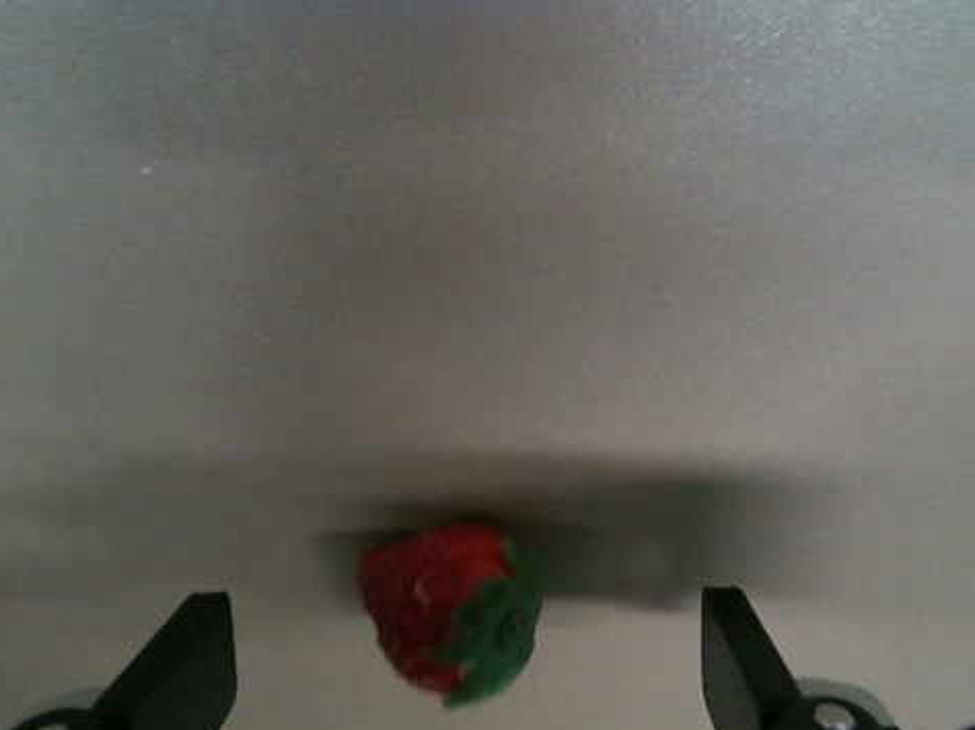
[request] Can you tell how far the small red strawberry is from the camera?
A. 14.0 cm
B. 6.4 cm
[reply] A. 14.0 cm
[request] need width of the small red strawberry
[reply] 3.1 cm
